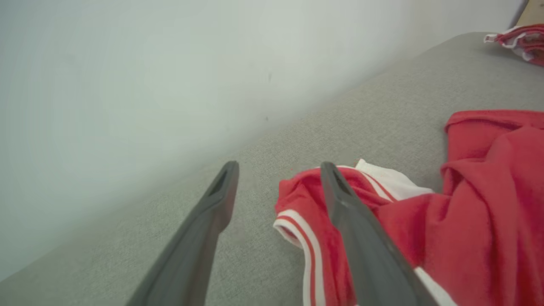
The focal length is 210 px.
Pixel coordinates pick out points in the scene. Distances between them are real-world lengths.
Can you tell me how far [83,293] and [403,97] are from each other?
46.3 cm

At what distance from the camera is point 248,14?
0.326 m

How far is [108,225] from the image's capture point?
235mm

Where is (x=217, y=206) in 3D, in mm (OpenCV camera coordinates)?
(-21, 18, 81)

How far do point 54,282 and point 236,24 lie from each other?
1.316ft

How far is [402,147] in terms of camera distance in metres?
0.245

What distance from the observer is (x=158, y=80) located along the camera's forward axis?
0.313 m

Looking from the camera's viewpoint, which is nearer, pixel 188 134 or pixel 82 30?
pixel 82 30

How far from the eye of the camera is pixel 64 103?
0.267 metres

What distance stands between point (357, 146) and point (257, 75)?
24.2 cm

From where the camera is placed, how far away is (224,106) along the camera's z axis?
0.397 meters

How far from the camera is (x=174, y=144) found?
1.270 ft

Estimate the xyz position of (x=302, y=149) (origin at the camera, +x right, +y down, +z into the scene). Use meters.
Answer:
(0.040, -0.015, 0.269)

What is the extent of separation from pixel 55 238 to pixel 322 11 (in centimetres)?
66.1

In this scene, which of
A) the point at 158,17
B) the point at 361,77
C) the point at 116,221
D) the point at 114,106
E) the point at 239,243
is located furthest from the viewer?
the point at 361,77

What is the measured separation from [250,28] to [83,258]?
0.386 meters

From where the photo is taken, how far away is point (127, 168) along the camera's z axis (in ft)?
1.198

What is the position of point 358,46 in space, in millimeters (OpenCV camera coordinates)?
(207, -273, 483)

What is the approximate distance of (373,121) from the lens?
288 millimetres

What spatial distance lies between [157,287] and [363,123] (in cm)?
29.7

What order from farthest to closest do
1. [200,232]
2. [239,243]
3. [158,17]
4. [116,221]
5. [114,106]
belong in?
[114,106] > [158,17] > [116,221] > [239,243] > [200,232]

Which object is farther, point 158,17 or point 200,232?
point 158,17

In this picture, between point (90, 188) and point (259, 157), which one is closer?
point (259, 157)
